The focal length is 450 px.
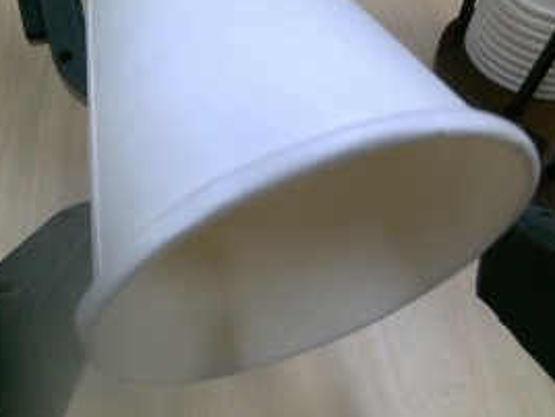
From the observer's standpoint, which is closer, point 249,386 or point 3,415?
point 3,415

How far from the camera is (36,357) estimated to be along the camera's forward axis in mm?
63

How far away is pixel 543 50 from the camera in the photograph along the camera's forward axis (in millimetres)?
195

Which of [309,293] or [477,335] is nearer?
[309,293]

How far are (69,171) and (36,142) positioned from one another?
0.030 m

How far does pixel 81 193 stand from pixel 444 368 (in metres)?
0.176

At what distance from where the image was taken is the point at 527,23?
0.205m

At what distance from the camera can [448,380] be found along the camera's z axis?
16.9cm

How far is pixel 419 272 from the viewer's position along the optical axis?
9.9 centimetres

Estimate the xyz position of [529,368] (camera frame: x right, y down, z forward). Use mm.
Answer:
(92, 59, 171)

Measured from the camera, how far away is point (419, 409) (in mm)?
164

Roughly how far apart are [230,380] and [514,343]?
10.8 cm

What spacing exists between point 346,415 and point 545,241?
0.367 ft

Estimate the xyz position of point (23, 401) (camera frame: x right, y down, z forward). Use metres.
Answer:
(-0.037, 0.028, 0.065)

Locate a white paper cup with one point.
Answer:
[253,100]

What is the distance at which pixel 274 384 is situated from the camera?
0.553ft

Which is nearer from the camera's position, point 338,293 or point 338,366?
point 338,293

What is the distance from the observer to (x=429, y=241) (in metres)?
0.092
